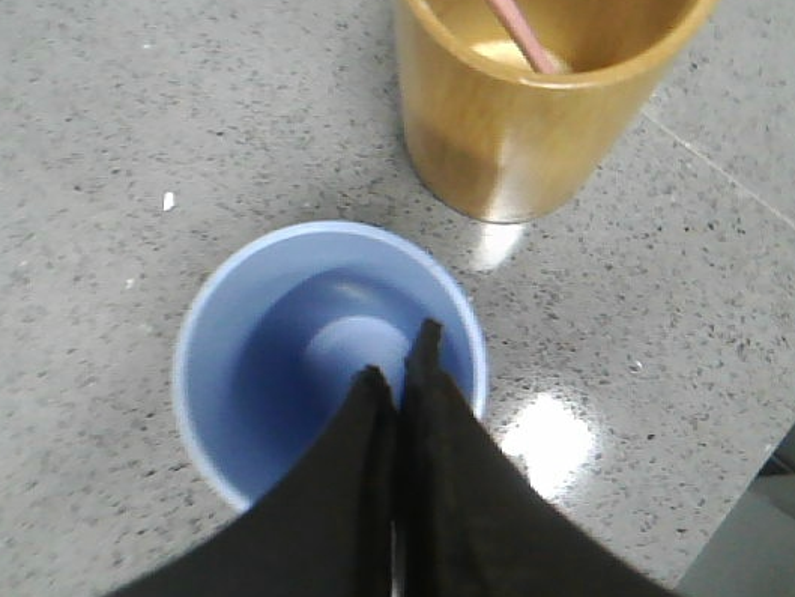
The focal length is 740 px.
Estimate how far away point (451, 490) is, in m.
0.08
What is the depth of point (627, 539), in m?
0.27
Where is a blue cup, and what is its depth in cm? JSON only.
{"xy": [320, 301], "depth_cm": 24.9}
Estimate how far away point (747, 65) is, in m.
0.31
